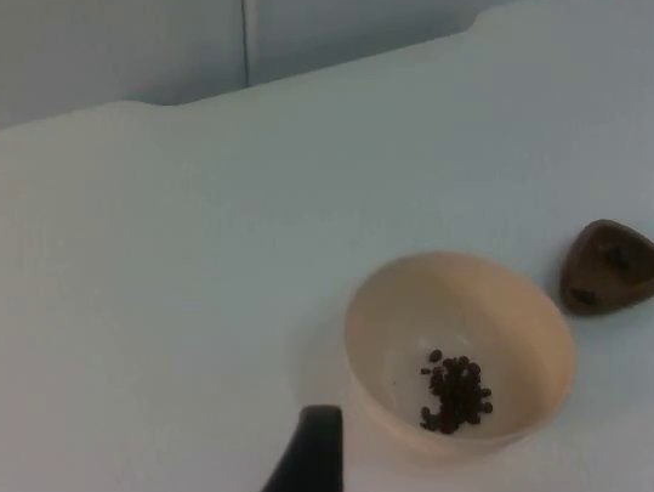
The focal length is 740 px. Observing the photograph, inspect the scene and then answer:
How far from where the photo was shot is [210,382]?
1.688 feet

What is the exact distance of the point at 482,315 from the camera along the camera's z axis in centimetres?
52.8

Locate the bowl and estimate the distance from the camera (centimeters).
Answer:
(396, 323), 52.6 centimeters

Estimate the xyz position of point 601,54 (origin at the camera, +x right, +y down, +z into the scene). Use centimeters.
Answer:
(29.6, -20.7, 81.3)

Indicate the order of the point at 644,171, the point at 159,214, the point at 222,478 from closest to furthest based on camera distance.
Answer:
1. the point at 222,478
2. the point at 159,214
3. the point at 644,171

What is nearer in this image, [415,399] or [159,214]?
[415,399]

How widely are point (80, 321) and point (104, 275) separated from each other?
0.04 meters

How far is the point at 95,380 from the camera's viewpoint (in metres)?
0.51

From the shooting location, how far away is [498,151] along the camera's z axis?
696 mm

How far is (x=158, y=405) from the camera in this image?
50.0 cm

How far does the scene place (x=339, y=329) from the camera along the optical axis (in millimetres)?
549

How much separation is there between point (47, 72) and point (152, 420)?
346 millimetres

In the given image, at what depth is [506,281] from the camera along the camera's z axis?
504 mm

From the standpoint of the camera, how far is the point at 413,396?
1.673 feet

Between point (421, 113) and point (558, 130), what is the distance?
0.431 feet

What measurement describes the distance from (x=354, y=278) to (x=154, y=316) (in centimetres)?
15.5

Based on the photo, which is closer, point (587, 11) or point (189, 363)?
point (189, 363)

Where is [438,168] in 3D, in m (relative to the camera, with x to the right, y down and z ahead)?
(0.101, -0.071, 0.676)
